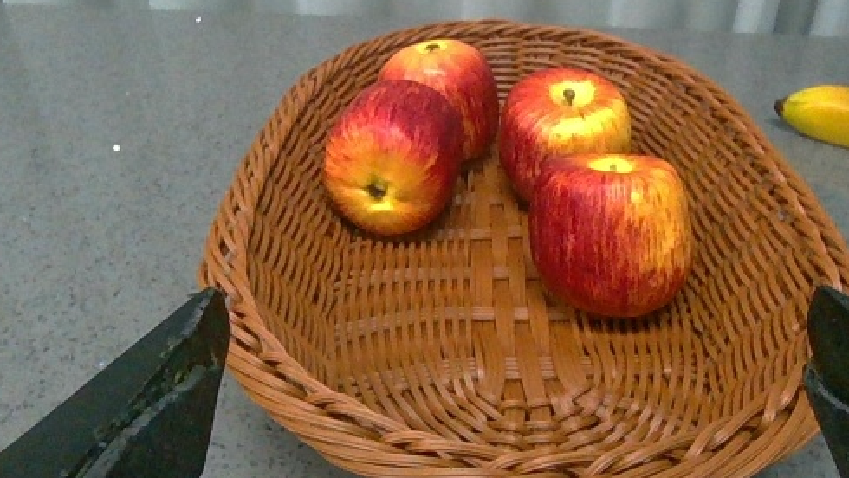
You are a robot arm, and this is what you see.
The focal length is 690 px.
Prompt: Which way to the apple near (609, 217) from the tool tip, left or right?
Response: Right.

Prompt: Along the gripper's pointing direction, how far is the fingertip plane from the apple near (609, 217)? [centimetres] No need to be exact.
Response: 14 centimetres.

Prompt: Say whether the banana is less than 20 centimetres from the pincer tips. Yes or no?
Response: No.

